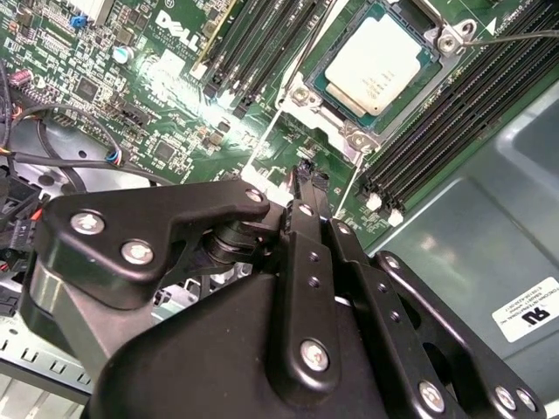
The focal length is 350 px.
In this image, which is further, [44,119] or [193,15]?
[44,119]

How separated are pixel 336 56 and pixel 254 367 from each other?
0.177 metres

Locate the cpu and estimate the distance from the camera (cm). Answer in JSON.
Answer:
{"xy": [380, 65], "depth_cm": 19.2}

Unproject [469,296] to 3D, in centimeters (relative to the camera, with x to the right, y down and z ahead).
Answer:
(9.6, 4.5, 17.2)

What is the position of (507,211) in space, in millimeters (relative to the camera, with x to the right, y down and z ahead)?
(121, 2, 181)

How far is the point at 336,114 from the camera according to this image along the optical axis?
210 mm

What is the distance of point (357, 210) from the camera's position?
0.823 feet

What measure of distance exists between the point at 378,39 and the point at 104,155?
0.198 meters

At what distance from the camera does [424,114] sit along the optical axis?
8.34 inches

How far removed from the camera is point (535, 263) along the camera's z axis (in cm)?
15.4

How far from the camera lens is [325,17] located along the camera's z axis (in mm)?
186

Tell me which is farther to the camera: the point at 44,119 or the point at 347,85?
the point at 44,119

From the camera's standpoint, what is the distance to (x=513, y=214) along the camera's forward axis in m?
0.178

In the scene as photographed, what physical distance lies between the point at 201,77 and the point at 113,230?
0.140 metres

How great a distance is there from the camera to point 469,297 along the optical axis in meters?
0.172

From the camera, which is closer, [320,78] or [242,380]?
[242,380]

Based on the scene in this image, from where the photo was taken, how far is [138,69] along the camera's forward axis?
20.6 centimetres

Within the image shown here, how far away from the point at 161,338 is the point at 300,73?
6.95 inches
